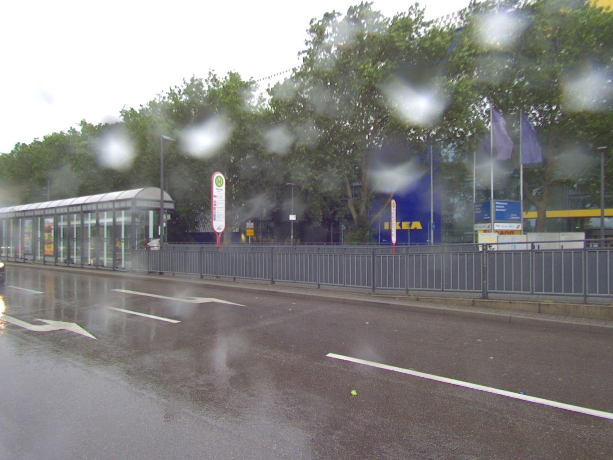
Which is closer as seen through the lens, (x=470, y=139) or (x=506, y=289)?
(x=506, y=289)

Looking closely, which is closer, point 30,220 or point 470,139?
point 30,220

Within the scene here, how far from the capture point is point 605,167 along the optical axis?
34.3 meters

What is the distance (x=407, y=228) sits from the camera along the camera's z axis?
60256mm

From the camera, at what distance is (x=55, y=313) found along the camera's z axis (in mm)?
18520

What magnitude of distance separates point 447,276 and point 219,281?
6.38 metres

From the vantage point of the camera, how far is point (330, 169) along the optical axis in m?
31.2

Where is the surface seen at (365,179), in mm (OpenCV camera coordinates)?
(5140, -4342, 36446)

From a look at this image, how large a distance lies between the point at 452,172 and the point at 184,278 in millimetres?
32334

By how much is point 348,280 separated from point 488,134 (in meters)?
28.9

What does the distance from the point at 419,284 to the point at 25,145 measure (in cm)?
6881

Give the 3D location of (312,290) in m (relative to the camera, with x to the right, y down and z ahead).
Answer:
(0.12, 1.35, 9.38)

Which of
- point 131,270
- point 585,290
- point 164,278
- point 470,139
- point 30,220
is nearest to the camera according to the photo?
point 585,290

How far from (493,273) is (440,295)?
1063 millimetres

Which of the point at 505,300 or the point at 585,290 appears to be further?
the point at 505,300

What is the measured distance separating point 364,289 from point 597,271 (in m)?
4.13

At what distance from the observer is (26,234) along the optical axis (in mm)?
20654

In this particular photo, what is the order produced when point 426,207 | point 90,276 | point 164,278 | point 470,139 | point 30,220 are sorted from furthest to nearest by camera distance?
1. point 426,207
2. point 470,139
3. point 30,220
4. point 90,276
5. point 164,278

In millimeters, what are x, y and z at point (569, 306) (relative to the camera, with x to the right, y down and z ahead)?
(4019, 1144, 6610)

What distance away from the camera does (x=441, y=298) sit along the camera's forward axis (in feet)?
25.1

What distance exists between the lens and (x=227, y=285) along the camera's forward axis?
34.5 ft

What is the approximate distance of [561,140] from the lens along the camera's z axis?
34.8m

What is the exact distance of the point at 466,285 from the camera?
7591 millimetres
